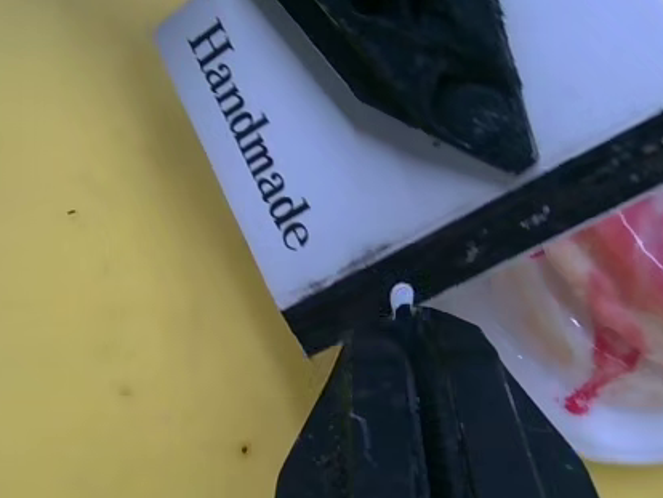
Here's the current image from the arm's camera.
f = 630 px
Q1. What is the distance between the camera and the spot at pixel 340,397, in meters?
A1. 0.073 m or so.

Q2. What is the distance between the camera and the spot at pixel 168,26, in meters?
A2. 0.131 m or so.

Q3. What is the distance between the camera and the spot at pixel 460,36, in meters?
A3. 0.098 m or so.

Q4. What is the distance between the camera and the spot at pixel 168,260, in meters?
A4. 0.187 m or so.

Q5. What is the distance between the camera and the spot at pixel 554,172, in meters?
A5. 0.102 m or so.

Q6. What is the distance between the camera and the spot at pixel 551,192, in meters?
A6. 0.103 m or so.

